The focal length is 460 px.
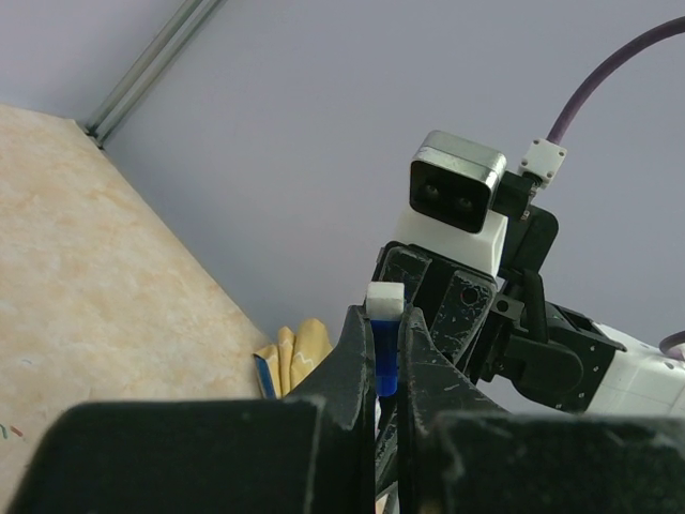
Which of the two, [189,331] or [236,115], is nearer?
[189,331]

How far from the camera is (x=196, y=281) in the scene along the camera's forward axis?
655 millimetres

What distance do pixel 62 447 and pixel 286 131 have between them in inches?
28.34

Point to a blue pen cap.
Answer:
(387,359)

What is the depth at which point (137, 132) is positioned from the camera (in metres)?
0.793

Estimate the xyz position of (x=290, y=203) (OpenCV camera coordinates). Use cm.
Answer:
(-7.9, -8.2, 73.1)

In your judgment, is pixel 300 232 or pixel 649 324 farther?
pixel 300 232

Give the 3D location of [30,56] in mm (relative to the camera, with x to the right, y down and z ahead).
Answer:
(-394, -255, 623)

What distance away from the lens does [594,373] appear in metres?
0.291

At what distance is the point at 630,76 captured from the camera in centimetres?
57.2

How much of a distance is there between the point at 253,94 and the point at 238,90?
2.6cm

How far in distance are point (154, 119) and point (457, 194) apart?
693 millimetres

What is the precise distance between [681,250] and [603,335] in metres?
0.383

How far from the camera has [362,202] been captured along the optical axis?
2.294 feet

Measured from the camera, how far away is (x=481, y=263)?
0.234m

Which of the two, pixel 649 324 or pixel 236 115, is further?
pixel 236 115

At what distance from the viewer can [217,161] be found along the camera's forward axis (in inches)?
29.84

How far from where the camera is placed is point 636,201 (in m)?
0.584
